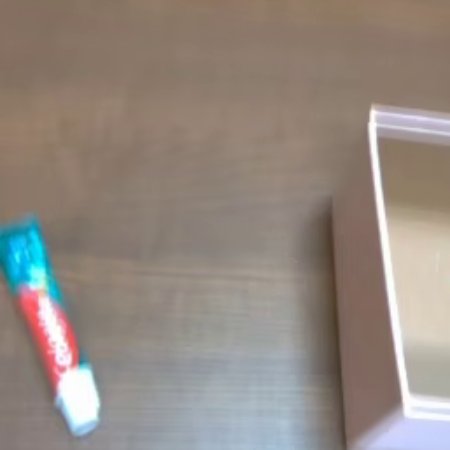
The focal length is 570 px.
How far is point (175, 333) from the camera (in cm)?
36.7
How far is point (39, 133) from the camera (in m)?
0.451
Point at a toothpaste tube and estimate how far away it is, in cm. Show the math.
Pixel: (16, 246)
Endpoints: (9, 224), (85, 433)
Apparent size = sqrt((85 - 9)^2 + (433 - 224)^2) = 222 px
Real size: about 14.5 cm
Depth = focal length * real size / apparent size = 570 * 14.5 / 222 = 37.2 cm
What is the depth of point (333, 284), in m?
0.406
